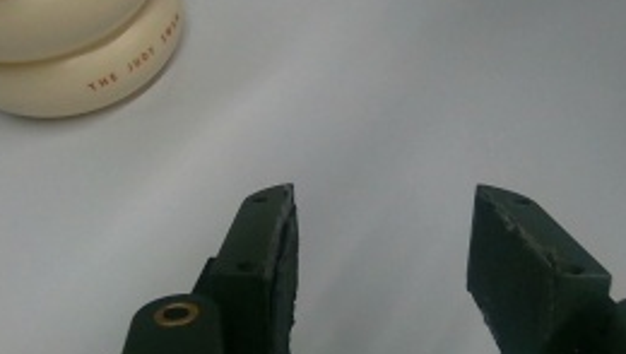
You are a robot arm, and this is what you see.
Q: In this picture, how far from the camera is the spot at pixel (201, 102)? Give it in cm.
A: 23.9
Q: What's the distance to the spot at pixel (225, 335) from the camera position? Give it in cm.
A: 7.6
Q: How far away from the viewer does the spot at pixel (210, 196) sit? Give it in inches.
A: 8.3
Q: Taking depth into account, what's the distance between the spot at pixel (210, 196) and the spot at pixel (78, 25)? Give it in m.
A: 0.079
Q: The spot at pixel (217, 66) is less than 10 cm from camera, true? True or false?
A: False.
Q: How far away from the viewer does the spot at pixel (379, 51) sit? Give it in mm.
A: 251
